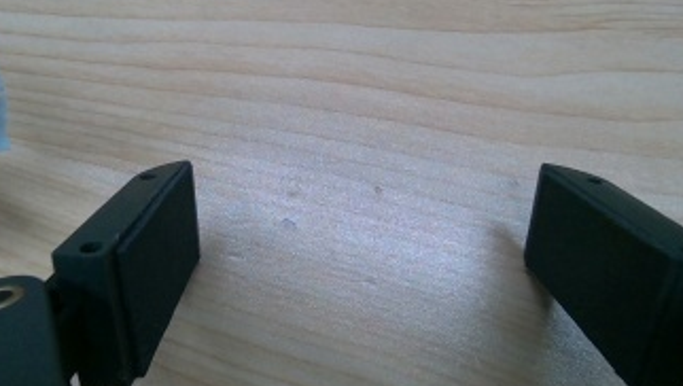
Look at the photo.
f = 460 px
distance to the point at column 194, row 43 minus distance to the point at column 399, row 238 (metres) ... 0.024
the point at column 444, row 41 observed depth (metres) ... 0.131
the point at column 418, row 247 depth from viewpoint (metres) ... 0.104
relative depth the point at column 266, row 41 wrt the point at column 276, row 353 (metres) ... 0.036
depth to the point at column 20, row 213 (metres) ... 0.105
